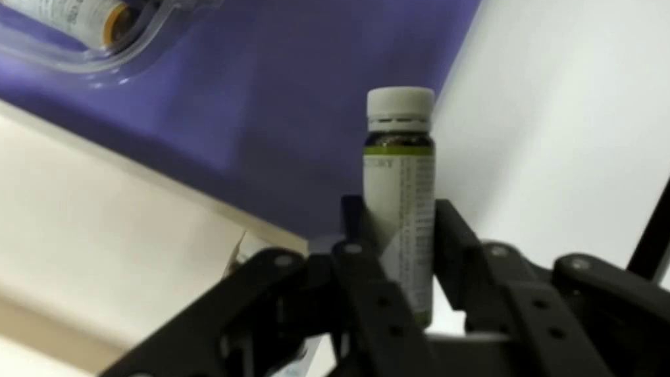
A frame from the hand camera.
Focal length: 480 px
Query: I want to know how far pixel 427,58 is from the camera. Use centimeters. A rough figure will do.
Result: 23 cm
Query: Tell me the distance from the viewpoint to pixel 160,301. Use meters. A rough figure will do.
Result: 0.23 m
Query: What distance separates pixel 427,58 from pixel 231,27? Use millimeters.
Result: 95 mm
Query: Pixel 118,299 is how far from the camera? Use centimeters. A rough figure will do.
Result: 22 cm
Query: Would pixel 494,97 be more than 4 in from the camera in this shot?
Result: Yes
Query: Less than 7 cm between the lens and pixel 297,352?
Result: No
